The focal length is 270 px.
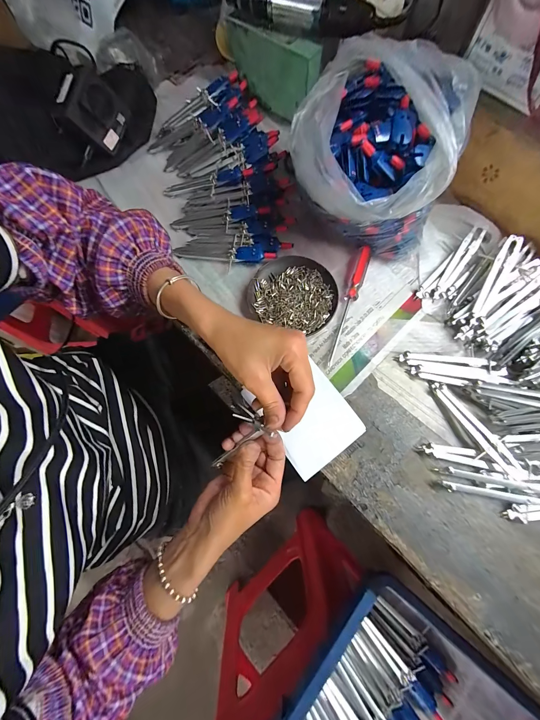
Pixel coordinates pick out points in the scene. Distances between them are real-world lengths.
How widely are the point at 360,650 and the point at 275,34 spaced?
0.893 m

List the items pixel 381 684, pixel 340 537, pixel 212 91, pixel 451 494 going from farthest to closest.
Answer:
pixel 340 537 > pixel 212 91 > pixel 381 684 > pixel 451 494

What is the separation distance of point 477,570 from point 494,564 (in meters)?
0.019

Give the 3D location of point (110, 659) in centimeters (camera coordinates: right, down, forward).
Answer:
(-13.9, 26.3, 24.1)

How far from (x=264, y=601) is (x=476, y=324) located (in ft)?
3.143

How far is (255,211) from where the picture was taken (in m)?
0.400

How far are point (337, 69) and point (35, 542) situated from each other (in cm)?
56.1

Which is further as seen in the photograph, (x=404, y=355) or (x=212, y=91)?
(x=212, y=91)

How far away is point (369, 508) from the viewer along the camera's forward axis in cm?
30.4

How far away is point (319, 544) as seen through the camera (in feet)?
2.327

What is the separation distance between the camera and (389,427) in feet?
1.087

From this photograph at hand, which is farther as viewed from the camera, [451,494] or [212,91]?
[212,91]

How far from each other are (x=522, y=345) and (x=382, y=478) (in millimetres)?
230

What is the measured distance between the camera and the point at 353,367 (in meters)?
0.354

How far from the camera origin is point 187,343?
479 mm

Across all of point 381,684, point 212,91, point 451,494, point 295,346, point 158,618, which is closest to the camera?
point 295,346

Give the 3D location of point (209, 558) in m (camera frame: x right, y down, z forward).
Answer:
(-0.056, 0.184, 0.254)

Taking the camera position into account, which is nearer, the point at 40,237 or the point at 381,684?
the point at 40,237

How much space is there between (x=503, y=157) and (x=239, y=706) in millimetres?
872

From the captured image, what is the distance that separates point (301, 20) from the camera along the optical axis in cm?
38.1

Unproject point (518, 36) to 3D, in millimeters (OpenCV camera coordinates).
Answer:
(248, -323, 274)

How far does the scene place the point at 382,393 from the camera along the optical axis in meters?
0.343

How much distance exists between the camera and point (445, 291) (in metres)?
0.370
